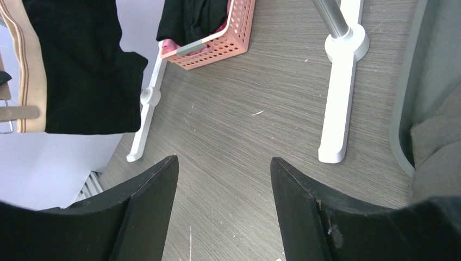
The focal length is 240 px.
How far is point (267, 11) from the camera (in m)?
0.510
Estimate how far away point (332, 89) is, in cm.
33.9
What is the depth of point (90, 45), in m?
0.428
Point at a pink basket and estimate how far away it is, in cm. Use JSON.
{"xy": [226, 43], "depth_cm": 48.2}
